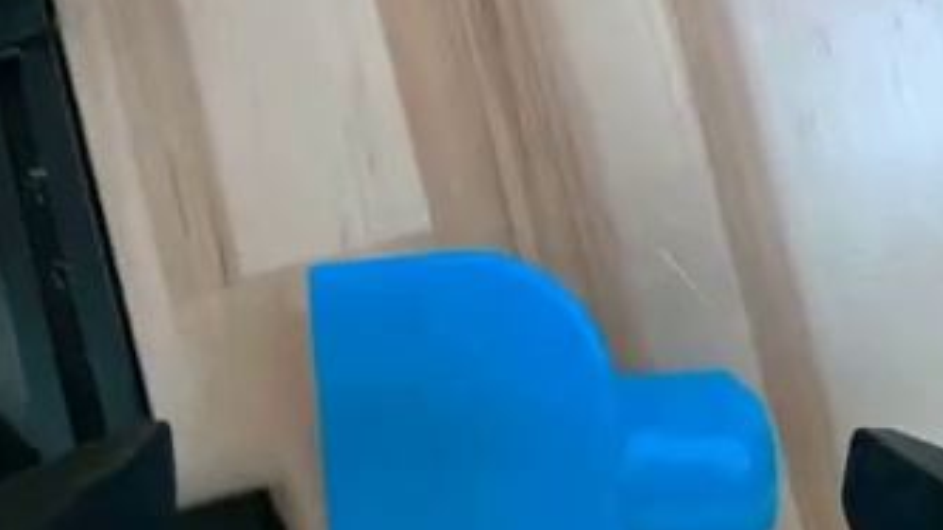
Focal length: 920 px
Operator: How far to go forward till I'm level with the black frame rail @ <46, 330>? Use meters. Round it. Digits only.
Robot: 0.05
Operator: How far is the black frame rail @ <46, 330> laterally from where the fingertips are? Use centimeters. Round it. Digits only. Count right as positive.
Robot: -8
